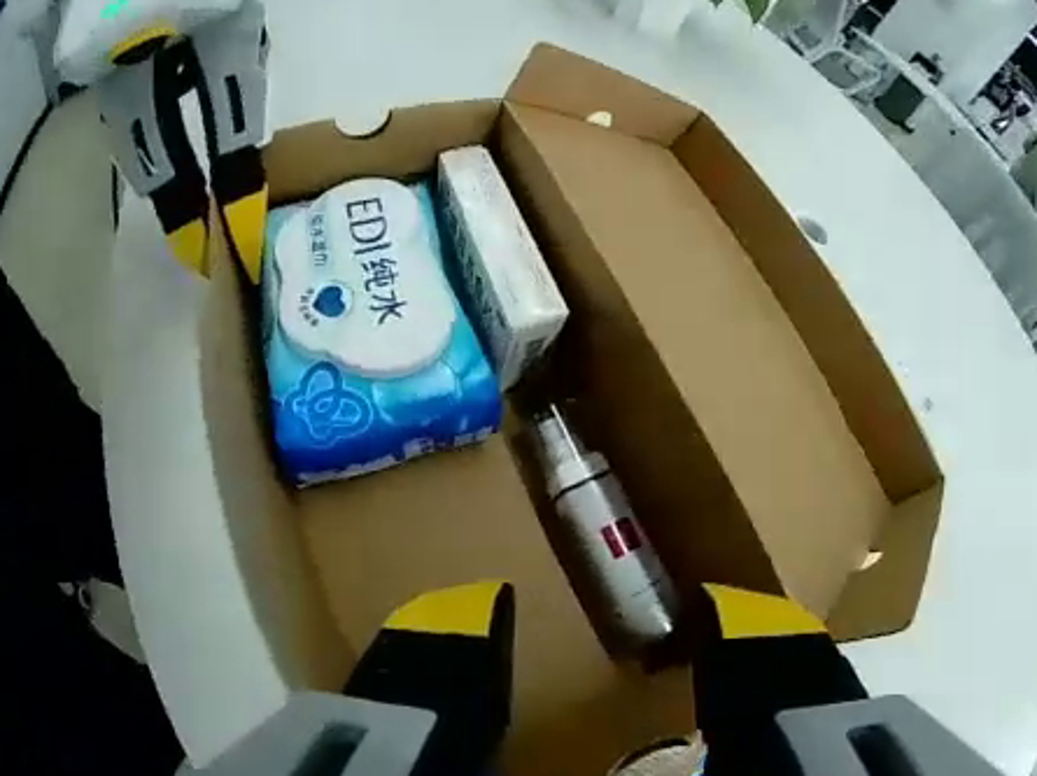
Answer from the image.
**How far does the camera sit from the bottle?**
214 millimetres.

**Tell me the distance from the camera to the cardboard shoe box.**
199 millimetres.

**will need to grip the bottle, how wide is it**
28 millimetres.

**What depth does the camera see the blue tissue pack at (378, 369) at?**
178 millimetres.

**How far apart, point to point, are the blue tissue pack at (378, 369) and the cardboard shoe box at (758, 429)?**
157 millimetres.

